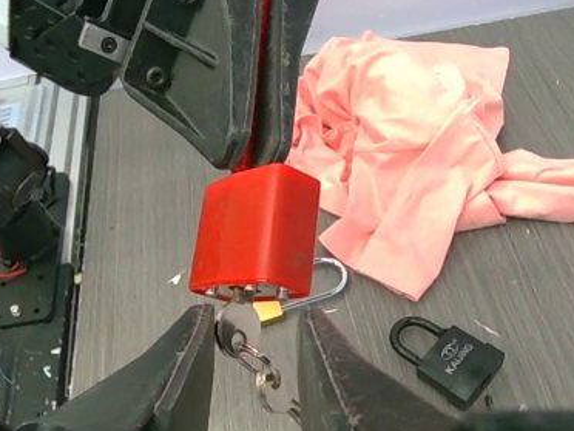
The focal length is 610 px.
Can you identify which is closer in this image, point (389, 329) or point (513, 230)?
point (389, 329)

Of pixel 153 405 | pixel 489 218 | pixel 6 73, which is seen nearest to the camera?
pixel 153 405

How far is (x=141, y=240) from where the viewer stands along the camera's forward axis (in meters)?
0.634

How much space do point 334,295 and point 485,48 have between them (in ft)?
1.270

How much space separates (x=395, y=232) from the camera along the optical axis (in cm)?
56.9

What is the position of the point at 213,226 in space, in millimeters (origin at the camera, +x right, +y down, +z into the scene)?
(-19, 3, 157)

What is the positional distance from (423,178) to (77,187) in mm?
388

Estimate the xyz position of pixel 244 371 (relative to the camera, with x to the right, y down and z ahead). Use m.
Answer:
(-0.037, 0.137, 0.524)

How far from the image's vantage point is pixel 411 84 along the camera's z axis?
611mm

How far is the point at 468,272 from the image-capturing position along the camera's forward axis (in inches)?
22.16

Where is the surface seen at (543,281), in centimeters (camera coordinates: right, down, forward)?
(23.0, 6.0, 54.8)

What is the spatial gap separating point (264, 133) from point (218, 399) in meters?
0.390

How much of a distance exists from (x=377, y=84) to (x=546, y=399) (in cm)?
33.4

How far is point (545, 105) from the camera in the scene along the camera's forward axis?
0.691 metres

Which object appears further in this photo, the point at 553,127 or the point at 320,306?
the point at 553,127

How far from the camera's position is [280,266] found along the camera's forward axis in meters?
0.143

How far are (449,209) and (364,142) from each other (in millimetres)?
105

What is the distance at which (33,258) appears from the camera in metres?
0.609

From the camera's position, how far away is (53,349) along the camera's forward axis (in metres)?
0.557

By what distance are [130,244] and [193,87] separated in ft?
1.495

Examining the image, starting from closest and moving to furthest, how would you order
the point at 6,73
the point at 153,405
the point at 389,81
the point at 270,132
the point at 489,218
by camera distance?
the point at 153,405
the point at 270,132
the point at 489,218
the point at 389,81
the point at 6,73

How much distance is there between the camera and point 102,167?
0.713 metres

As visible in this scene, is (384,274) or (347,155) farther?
(347,155)
